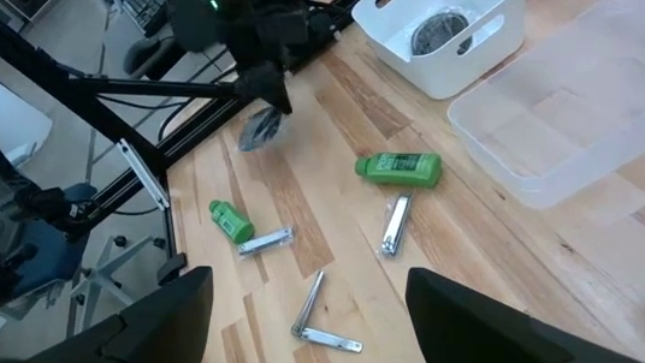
Q1. Determine whether the green cap at pixel [362, 161] must be displaced right or left in the image frame to align with the gripper.
A1. left

Q2. So, are my fingers currently right of the small green bottle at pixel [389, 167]? True or false?
A2. false

